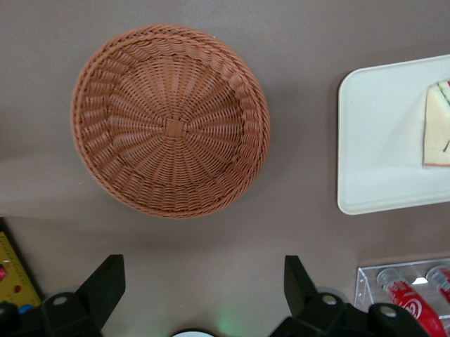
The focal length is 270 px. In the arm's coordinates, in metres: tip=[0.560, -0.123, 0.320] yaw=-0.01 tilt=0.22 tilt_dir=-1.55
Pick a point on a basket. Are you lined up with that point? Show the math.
Basket: at (171, 123)
Where the gripper would land: (216, 134)
Gap right in the picture ~ -0.072 m
Gap up in the picture ~ 0.019 m
Picture right, in the arm's axes = (cos(yaw), sin(yaw)) = (cos(-0.01), sin(-0.01)) = (1.000, -0.010)
Picture up, in the arm's axes = (-sin(yaw), cos(yaw)) = (0.010, 1.000)
Move = gap right * picture right + gap up * picture up = -0.072 * (1.000, -0.010) + 0.019 * (0.010, 1.000) = (-0.072, 0.020) m
Target = tip + move = (0.560, -0.123) + (-0.072, 0.020) = (0.488, -0.103) m
Length of the move = sqrt((-0.072)**2 + 0.020**2) = 0.075 m
Lined up (within 0.02 m)? 0.075 >= 0.02, so no
